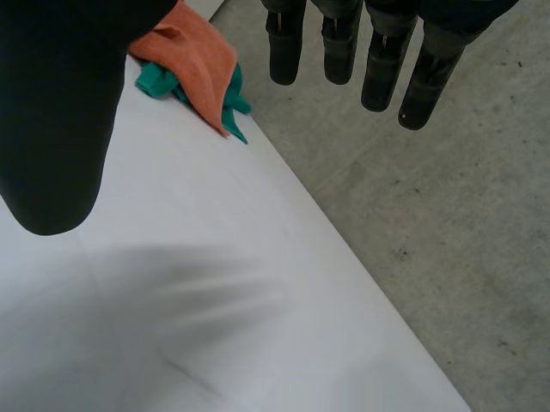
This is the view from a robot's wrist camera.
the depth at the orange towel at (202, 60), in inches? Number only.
20.4
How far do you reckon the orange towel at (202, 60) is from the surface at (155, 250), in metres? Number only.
0.369
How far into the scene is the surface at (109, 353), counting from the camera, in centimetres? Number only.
17.4
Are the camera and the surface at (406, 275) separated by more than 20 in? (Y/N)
Y
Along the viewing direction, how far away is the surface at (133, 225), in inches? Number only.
9.9
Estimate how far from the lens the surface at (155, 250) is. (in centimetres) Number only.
25.1
